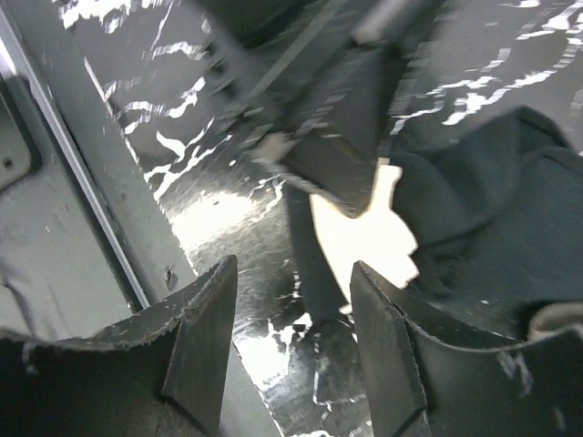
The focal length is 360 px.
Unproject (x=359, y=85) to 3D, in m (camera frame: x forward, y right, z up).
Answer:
(0.117, 0.021, 0.045)

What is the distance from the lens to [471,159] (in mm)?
195

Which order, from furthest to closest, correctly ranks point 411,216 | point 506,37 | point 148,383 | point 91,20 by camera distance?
1. point 91,20
2. point 506,37
3. point 411,216
4. point 148,383

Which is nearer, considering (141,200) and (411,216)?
(411,216)

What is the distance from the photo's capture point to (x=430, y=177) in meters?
0.191

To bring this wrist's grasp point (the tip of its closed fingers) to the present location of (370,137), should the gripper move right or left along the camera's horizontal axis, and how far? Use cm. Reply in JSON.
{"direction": "right", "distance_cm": 3.3}

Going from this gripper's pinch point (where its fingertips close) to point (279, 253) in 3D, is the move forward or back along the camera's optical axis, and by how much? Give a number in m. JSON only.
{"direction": "forward", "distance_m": 0.061}

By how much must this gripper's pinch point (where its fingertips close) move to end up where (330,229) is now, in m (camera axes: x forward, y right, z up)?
(0.045, 0.021, 0.015)

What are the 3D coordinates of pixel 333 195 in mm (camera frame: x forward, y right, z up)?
(162, 18, 12)

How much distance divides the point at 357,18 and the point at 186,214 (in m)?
0.157

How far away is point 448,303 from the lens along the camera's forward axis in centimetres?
19.6

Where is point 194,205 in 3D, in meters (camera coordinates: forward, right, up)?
(0.217, -0.061, 0.010)

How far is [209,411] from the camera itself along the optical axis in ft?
0.339

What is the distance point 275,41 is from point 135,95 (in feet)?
0.530

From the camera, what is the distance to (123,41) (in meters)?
0.233

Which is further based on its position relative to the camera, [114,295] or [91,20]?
[91,20]

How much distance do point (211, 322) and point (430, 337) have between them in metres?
0.063

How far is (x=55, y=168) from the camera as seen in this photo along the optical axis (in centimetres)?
22.6

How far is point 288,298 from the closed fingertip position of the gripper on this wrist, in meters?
0.063

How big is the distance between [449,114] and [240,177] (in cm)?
13.1

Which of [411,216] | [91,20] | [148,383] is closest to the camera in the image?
[148,383]

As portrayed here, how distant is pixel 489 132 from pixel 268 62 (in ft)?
0.517

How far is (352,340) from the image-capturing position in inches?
7.94

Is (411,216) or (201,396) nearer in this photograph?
(201,396)

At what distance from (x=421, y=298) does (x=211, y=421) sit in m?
0.130

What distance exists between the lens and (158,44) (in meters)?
0.231

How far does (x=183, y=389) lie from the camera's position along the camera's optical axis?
8.0cm
